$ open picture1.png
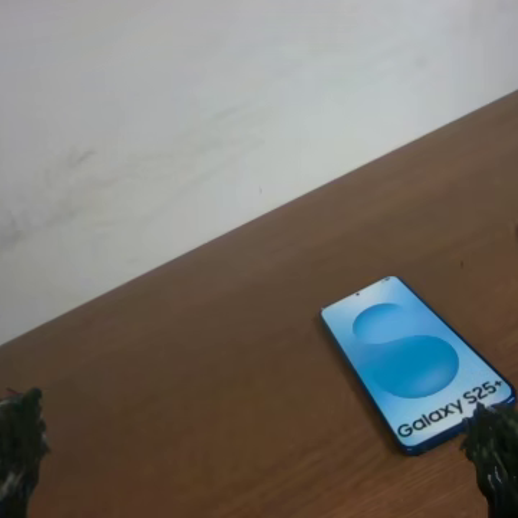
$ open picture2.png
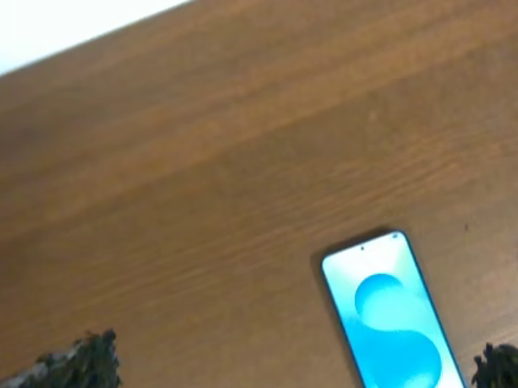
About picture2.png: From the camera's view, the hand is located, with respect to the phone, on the left.
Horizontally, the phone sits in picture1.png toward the right.
